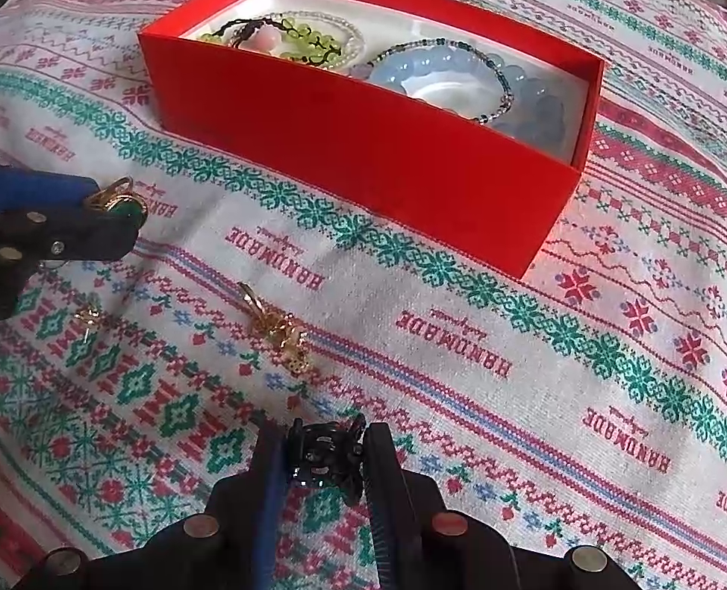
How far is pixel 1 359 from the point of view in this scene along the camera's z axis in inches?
4.98

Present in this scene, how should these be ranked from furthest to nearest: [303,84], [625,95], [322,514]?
[625,95] > [303,84] > [322,514]

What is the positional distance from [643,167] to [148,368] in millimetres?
239

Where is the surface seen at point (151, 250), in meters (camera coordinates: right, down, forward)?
(-0.079, -0.017, 0.160)

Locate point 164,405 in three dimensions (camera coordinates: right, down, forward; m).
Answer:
(-0.060, 0.033, 0.127)

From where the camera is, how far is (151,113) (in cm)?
19.7

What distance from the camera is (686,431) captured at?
0.427 ft

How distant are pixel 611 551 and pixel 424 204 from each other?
0.133m

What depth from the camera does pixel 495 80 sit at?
0.160 meters

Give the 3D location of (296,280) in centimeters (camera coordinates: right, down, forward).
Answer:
(-2.3, -0.5, 15.8)

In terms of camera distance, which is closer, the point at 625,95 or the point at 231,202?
the point at 231,202

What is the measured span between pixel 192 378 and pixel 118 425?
28 mm

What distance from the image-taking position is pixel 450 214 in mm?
155

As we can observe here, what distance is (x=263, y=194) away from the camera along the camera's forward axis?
0.564ft

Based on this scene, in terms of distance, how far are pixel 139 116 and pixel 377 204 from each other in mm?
129

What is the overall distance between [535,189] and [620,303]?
0.063 meters

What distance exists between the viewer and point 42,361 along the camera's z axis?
0.132 m

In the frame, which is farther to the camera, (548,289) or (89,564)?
(548,289)

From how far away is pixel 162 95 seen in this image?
0.573ft

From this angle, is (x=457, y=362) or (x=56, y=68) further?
(x=56, y=68)

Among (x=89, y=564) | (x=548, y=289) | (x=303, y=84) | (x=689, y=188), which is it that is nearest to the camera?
(x=89, y=564)

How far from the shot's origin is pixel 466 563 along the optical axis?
0.062 meters

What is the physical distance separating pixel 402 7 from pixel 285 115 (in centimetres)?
9.0
